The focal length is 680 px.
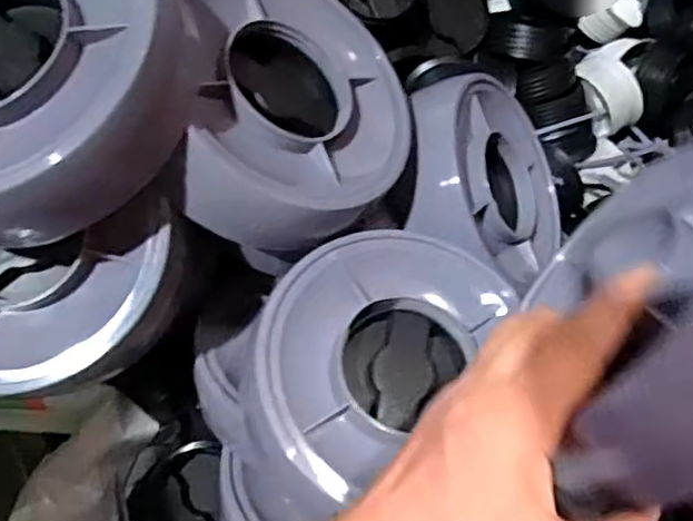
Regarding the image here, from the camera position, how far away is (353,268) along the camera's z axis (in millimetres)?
357

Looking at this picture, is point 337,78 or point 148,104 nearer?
point 148,104

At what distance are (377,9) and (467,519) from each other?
389mm

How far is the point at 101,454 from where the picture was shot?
1.469 feet

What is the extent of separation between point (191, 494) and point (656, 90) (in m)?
0.494

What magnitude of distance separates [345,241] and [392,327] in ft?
0.171

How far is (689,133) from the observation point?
1.925 ft

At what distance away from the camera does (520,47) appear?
1.794ft

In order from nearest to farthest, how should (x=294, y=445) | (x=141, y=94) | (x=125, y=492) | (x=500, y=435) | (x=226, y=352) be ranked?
(x=500, y=435) → (x=141, y=94) → (x=294, y=445) → (x=226, y=352) → (x=125, y=492)

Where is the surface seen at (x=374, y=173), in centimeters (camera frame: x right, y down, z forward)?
(1.5, -4.6, 35.4)

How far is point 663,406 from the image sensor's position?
0.227m

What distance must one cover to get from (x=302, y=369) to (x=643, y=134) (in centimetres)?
44.1

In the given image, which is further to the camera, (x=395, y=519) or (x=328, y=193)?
(x=328, y=193)

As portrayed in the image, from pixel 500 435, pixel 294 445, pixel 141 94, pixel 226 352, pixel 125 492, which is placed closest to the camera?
pixel 500 435

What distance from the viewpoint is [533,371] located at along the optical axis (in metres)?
0.229

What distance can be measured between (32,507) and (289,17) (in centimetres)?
33.5

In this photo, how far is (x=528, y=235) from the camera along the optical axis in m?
0.458

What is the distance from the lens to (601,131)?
0.601 metres

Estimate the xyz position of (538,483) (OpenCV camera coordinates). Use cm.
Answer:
(6.2, 7.2, 22.0)

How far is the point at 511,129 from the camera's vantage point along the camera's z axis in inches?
18.26

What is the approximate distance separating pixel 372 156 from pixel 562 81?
0.919ft

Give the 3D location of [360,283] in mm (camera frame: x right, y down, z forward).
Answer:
(8, 12, 356)

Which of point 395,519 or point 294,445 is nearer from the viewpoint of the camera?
point 395,519
